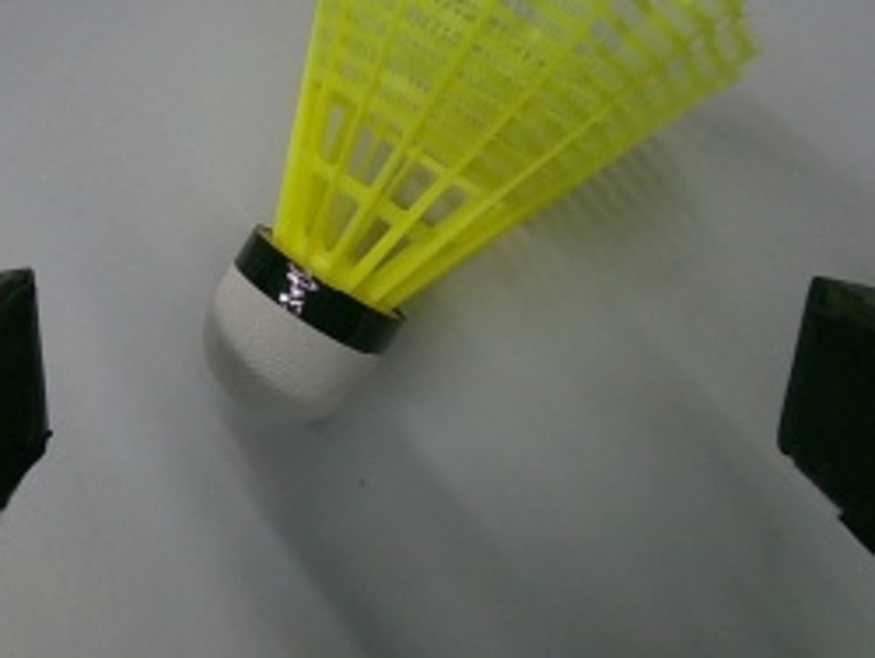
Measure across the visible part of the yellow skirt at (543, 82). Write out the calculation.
Real size ≈ 5.0 cm
Opposite edges: (309, 39), (687, 109)
Apparent size = √((687 − 309)² + (109 − 39)²) = 384 px
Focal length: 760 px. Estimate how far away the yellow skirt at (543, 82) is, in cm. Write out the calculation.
Depth = focal length × real size / apparent size = 760 × 5.0 / 384 = 9.9 cm
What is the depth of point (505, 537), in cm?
11.2
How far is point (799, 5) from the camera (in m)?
0.13
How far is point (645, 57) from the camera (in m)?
0.09
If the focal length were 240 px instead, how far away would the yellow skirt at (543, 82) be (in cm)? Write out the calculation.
Depth = focal length × real size / apparent size = 240 × 5.0 / 384 = 3.1 cm
